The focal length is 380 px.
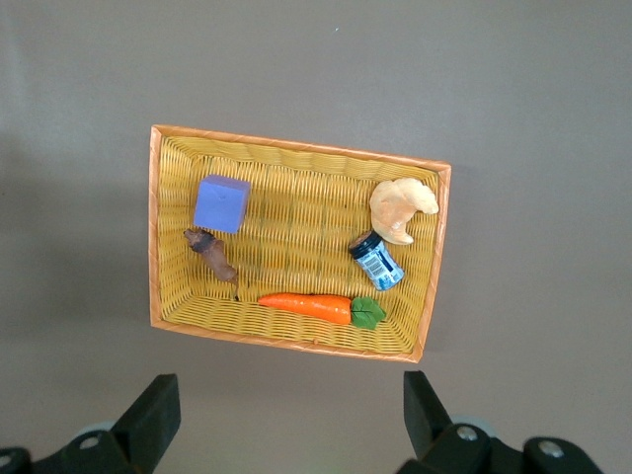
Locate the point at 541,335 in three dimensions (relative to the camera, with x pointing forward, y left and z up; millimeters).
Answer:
(601, -354, -153)

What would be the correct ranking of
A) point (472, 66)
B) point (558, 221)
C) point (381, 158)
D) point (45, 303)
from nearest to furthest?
point (381, 158) → point (472, 66) → point (558, 221) → point (45, 303)

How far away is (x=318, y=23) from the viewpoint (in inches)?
20.64

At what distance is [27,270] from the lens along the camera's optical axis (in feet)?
1.977

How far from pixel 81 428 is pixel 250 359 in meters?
0.326

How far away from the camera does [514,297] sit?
590mm

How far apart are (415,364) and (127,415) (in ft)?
1.850

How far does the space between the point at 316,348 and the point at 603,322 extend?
17.87 inches

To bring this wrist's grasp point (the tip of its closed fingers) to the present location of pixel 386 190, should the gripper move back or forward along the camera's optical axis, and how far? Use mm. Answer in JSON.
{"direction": "forward", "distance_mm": 352}

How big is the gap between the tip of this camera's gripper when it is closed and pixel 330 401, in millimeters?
514

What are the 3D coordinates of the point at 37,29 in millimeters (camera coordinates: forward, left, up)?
(536, 397, 296)

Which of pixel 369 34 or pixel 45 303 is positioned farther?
pixel 45 303

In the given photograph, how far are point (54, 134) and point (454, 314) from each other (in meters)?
0.666

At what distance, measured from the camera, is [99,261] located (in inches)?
23.51

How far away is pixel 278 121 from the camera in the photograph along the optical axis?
21.67 inches

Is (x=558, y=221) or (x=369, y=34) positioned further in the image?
(x=558, y=221)

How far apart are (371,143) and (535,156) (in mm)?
238

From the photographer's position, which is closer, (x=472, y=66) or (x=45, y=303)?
(x=472, y=66)

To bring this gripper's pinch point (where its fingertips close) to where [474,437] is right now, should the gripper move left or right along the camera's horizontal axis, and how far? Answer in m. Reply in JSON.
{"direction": "right", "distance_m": 0.052}

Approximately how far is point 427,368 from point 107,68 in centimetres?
66.5

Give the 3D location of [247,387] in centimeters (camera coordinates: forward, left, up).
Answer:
(63.1, 11.8, -24.7)

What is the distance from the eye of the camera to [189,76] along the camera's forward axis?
0.542m

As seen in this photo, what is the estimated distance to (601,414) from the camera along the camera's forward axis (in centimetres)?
62.4

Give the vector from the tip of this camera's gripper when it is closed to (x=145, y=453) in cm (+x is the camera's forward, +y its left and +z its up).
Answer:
(-4.5, 4.4, -0.8)

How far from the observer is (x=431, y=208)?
500mm

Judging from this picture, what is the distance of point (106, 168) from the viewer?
570 mm

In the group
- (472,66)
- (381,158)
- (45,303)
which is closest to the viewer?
(381,158)
